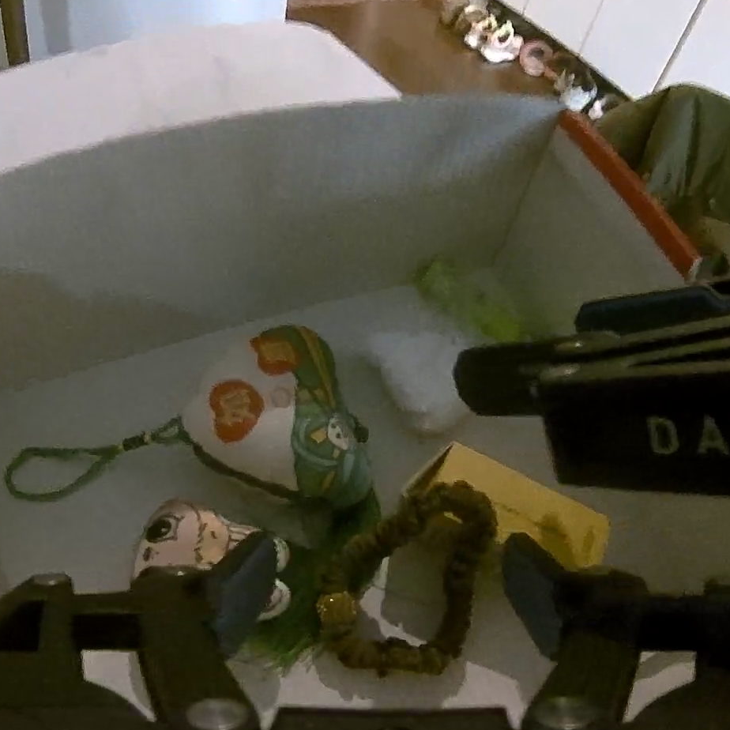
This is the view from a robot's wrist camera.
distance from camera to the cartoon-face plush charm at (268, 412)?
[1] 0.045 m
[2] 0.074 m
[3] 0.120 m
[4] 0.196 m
4
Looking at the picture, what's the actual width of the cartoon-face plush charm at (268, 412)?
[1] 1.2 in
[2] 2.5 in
2
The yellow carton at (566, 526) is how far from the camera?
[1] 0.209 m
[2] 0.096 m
1
